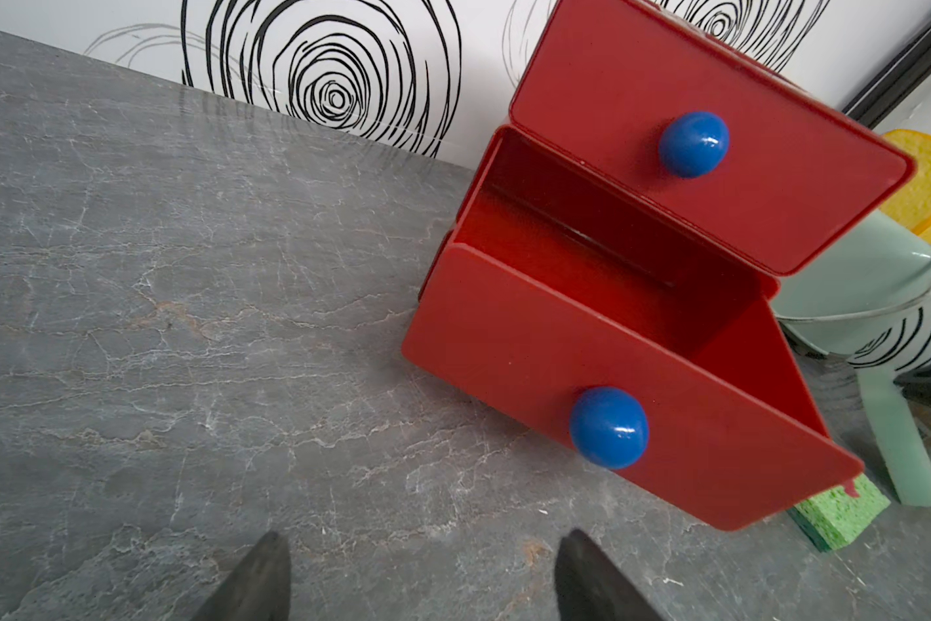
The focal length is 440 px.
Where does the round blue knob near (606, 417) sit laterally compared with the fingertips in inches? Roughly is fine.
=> Close to 3 inches right.
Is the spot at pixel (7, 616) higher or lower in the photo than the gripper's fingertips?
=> In the photo, the spot at pixel (7, 616) appears lower than the gripper's fingertips.
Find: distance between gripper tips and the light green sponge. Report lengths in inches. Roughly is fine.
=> Estimated at 17 inches.
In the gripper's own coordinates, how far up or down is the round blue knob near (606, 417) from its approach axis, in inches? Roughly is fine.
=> It's 1 inch down in the gripper's frame.
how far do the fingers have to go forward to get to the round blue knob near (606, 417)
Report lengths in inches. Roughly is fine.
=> Estimated 3 inches.
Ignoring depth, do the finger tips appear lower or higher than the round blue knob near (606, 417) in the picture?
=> In the picture, the finger tips appear lower than the round blue knob near (606, 417).
